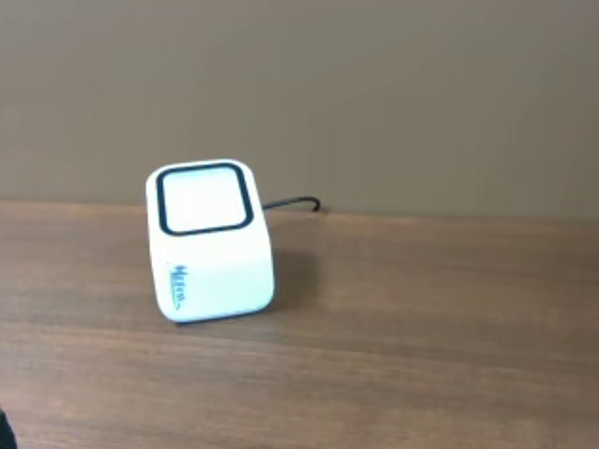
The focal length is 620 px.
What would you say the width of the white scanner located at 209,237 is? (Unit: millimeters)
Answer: Side to side, the width of the white scanner located at 209,237 is about 89 millimeters.
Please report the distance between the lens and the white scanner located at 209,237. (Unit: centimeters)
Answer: Along the camera's viewing axis, the white scanner located at 209,237 is 46.8 centimeters out.
